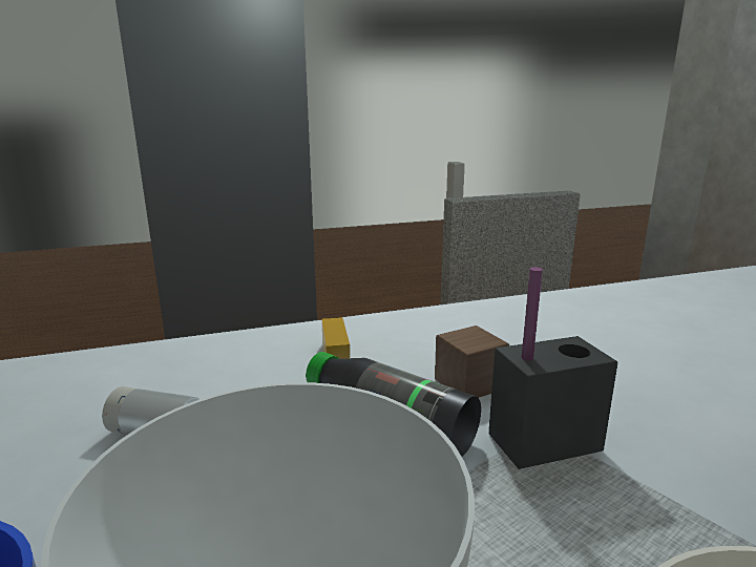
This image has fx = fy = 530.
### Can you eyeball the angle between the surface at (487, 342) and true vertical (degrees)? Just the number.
89

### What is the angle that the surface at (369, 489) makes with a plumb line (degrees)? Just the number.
33

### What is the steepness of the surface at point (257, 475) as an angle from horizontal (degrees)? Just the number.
62

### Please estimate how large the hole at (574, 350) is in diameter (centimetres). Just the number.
2.1

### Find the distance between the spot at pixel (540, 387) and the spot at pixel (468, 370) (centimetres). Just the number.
9.2

